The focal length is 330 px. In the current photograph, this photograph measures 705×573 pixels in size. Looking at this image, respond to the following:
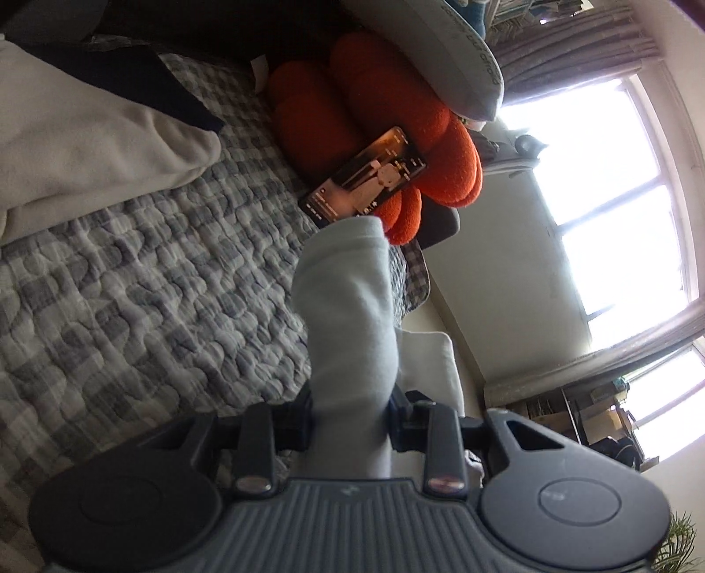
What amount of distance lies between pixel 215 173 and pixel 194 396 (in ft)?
0.640

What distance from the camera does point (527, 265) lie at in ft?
6.913

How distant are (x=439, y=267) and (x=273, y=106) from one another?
2.048 meters

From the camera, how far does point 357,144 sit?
1.241 feet

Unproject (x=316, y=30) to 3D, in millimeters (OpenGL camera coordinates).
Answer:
(-52, 450, -384)

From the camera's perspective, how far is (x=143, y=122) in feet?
0.465

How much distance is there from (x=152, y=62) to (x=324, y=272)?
22.5cm

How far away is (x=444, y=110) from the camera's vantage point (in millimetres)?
370

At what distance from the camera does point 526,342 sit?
2339 millimetres

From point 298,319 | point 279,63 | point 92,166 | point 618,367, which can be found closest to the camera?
point 92,166

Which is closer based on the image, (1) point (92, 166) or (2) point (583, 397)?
(1) point (92, 166)

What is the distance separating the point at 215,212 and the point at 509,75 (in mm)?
2089

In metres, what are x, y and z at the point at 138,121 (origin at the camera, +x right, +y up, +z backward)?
(-0.123, 0.110, -0.139)

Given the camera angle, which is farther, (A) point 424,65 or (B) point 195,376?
(A) point 424,65

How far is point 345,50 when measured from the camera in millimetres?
349

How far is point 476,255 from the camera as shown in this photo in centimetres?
218.7

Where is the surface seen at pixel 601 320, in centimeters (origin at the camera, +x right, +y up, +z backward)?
(205.3, -8.0, -210.1)

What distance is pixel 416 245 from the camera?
0.729 metres

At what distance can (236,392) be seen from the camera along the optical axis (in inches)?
7.87

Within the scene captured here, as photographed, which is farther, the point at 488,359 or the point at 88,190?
the point at 488,359

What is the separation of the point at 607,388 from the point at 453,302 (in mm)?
1673

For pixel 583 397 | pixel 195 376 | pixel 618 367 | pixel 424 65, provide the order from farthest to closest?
pixel 583 397
pixel 618 367
pixel 424 65
pixel 195 376

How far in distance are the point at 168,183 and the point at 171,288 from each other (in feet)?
0.256
